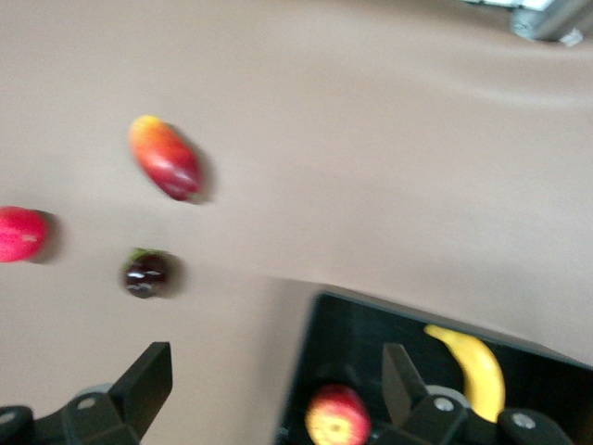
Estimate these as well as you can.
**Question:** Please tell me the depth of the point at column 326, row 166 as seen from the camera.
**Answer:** 479 mm

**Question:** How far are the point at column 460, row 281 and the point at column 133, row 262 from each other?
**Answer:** 422 mm

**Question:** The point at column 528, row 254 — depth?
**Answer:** 462 mm

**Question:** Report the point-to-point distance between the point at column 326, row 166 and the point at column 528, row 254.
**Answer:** 286 mm

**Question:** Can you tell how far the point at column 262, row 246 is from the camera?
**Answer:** 487 mm

